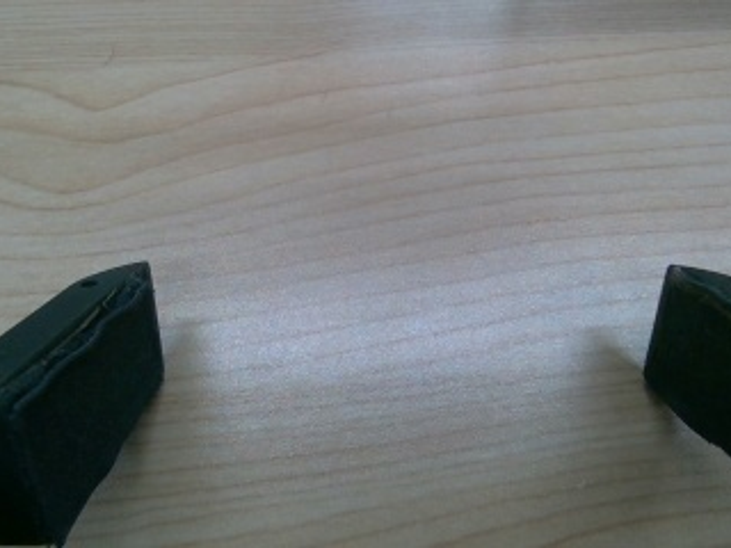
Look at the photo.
Prompt: How much is the distance from the spot at pixel (x=35, y=85) to the spot at pixel (x=611, y=355) (inches)? Answer in JSON.
Response: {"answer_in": 6.4}

Prompt: Is the spot at pixel (x=672, y=446) in excess of 7 inches from the lens? Answer in JSON.
Response: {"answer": false}

Prompt: I'd like the distance from the camera to the spot at pixel (x=183, y=222). Use inches. Answer in JSON.
Response: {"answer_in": 4.6}

Prompt: Next, the distance between the spot at pixel (x=101, y=252) and the spot at pixel (x=672, y=446). Use inches. Answer in JSON.
Response: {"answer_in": 5.0}

Prompt: How much is the distance from the spot at pixel (x=165, y=240) to the spot at pixel (x=606, y=85) (inches)? Answer in JSON.
Response: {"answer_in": 4.8}

Prompt: distance from camera to the spot at pixel (x=35, y=85) (inches)? Answer in JSON.
Response: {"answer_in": 5.3}

